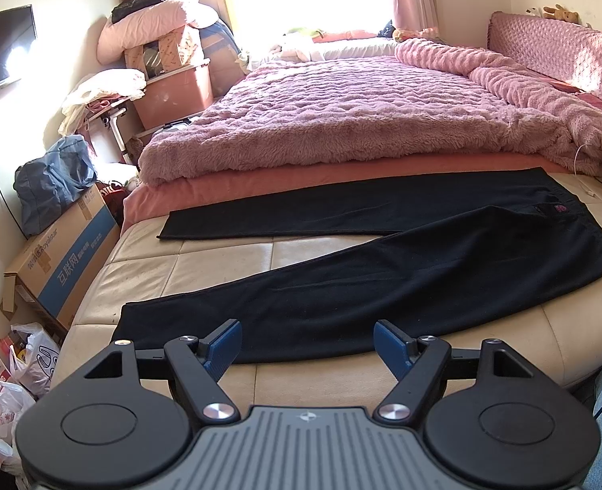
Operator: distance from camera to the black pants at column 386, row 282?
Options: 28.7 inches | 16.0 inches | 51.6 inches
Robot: 16.0 inches
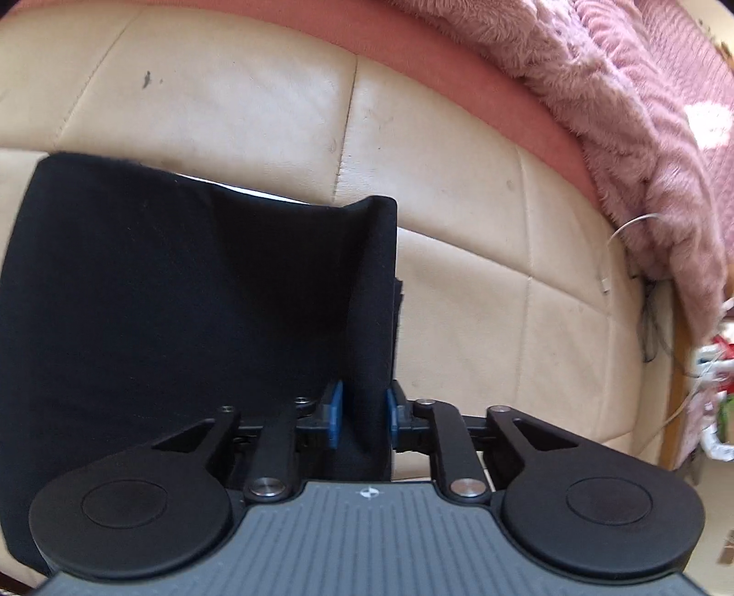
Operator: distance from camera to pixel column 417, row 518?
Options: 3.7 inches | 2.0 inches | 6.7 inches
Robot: 2.0 inches
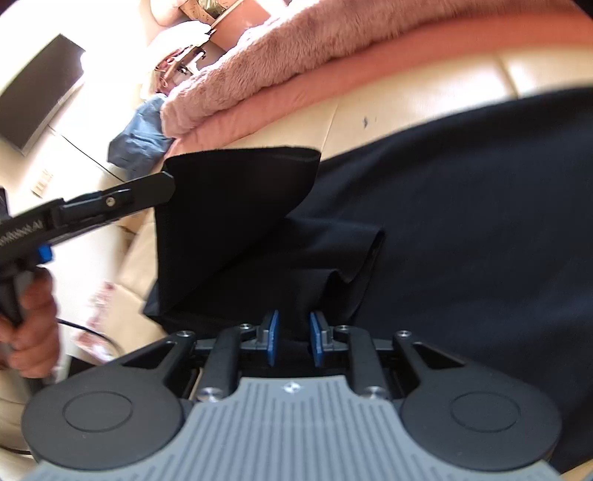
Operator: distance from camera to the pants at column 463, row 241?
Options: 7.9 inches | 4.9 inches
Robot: 4.9 inches
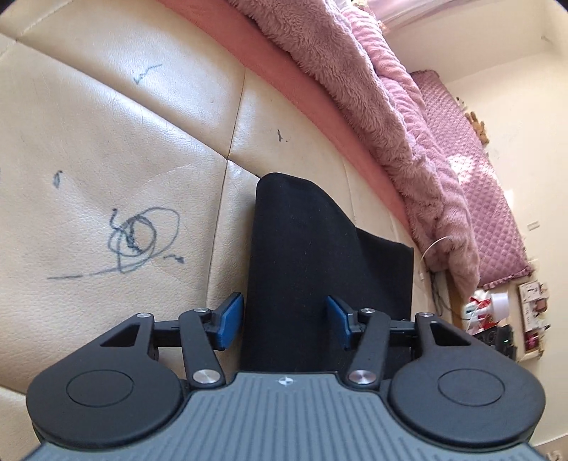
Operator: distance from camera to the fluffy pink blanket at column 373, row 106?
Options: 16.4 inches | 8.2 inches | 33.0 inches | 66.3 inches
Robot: 16.4 inches
